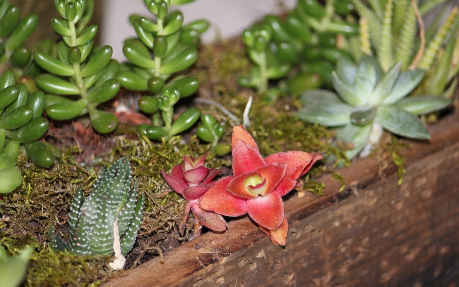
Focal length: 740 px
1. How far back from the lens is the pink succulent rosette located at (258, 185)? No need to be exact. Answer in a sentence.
In this image, the depth of the pink succulent rosette located at (258, 185) is roughly 0.30 meters.
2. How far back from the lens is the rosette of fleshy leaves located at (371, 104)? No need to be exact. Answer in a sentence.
In this image, the depth of the rosette of fleshy leaves located at (371, 104) is roughly 0.37 meters.
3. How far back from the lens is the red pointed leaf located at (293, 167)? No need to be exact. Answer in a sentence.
In this image, the depth of the red pointed leaf located at (293, 167) is roughly 0.31 meters.
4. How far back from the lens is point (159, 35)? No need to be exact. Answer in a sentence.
In this image, the depth of point (159, 35) is roughly 0.34 meters.
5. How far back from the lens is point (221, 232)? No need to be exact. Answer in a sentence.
In this image, the depth of point (221, 232) is roughly 0.32 meters.
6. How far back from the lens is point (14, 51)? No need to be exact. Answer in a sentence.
In this image, the depth of point (14, 51) is roughly 0.36 meters.
